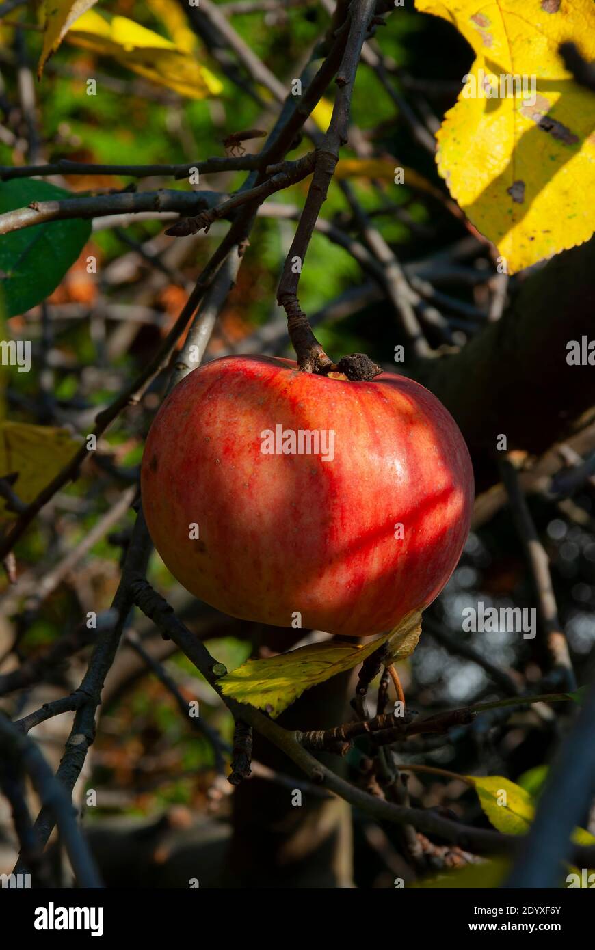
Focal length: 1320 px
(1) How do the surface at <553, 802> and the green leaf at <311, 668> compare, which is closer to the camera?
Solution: Should be the surface at <553, 802>.
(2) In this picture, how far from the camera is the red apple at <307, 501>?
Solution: Maybe 31.0 cm.
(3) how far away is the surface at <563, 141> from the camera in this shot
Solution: Roughly 34.5 cm.
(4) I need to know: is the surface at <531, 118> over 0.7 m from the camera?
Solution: no
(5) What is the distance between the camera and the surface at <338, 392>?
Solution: I'd say 32.1 cm.
